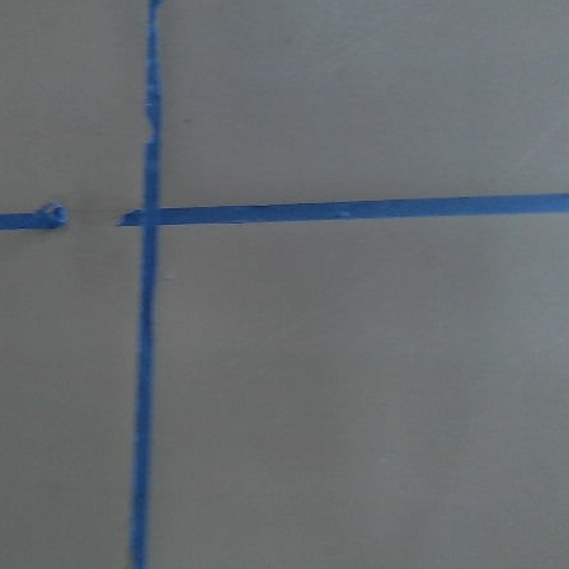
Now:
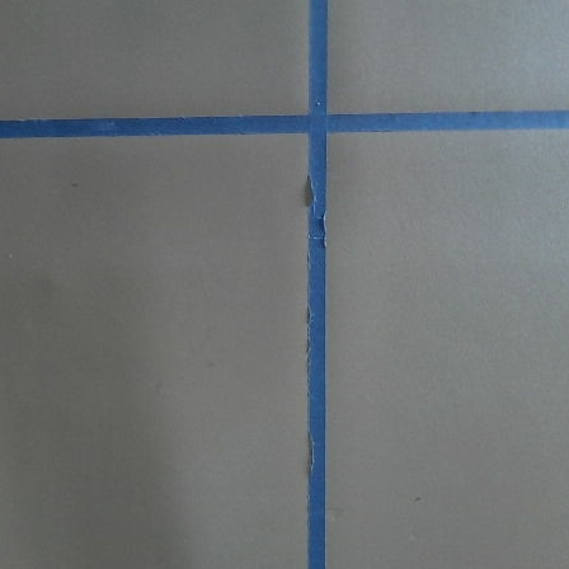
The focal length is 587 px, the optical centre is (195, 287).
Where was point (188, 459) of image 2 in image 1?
out of view
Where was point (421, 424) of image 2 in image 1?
out of view
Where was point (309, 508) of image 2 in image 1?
out of view
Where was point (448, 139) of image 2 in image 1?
out of view
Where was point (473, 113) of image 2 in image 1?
out of view
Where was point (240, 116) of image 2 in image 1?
out of view
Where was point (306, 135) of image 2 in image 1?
out of view
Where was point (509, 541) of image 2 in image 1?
out of view
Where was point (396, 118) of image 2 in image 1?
out of view
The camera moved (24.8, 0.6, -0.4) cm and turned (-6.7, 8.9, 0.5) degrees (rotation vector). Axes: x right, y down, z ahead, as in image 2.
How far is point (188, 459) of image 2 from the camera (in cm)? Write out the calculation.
In image 1: out of view, so can't triangulate
Depth ≈ 35.1 cm
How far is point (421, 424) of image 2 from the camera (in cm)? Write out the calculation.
In image 1: out of view, so can't triangulate
Depth ≈ 34.7 cm
